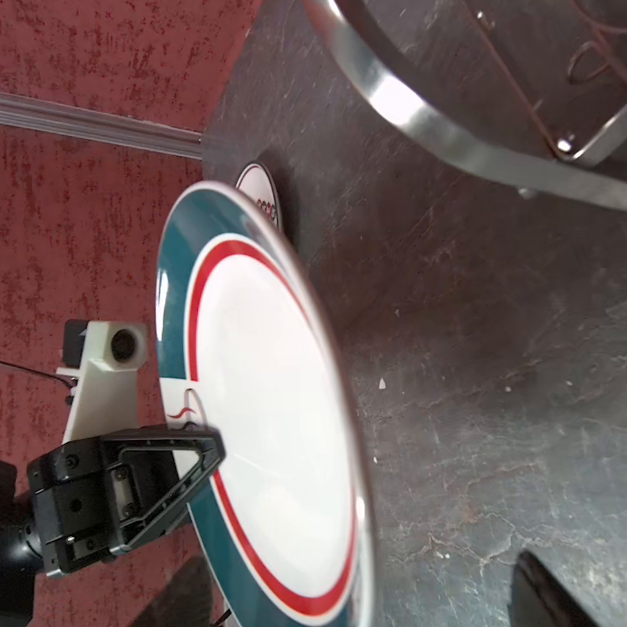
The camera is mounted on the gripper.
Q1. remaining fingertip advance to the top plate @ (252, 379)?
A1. 11.7 cm

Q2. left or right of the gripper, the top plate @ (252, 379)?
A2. Left

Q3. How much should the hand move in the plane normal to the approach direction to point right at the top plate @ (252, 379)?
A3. 5.1 cm to the left, then 2.3 cm down

